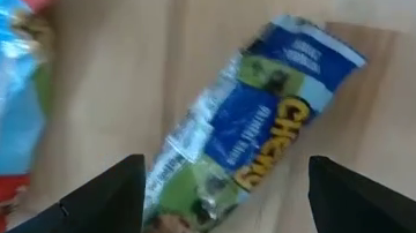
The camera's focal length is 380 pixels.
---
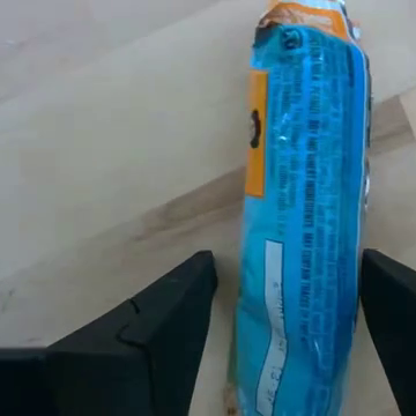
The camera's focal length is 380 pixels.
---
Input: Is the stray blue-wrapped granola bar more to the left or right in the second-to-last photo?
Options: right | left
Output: right
